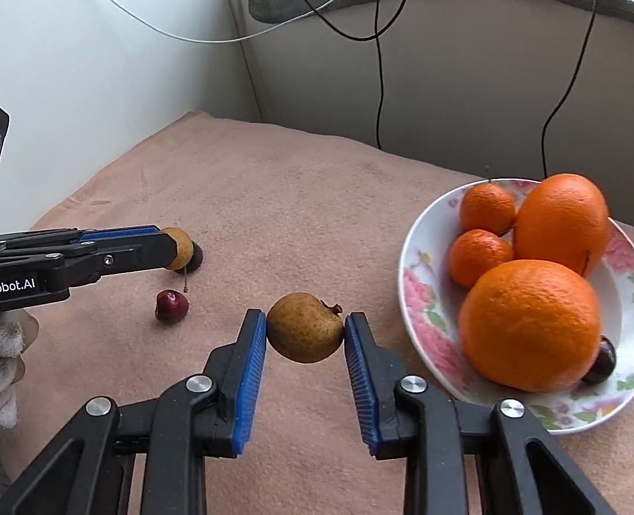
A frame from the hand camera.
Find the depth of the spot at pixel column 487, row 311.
124 mm.
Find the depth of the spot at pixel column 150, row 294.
240 mm.
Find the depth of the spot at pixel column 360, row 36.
368 mm.
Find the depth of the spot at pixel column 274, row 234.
264 mm.
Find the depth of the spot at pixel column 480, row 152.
385 mm.
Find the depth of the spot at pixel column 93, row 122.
353 mm.
